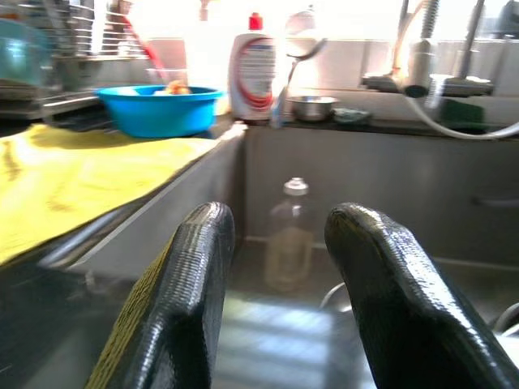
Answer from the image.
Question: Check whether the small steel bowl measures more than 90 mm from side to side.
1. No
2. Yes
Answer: 1.

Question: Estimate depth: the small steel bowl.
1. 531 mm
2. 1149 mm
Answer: 1.

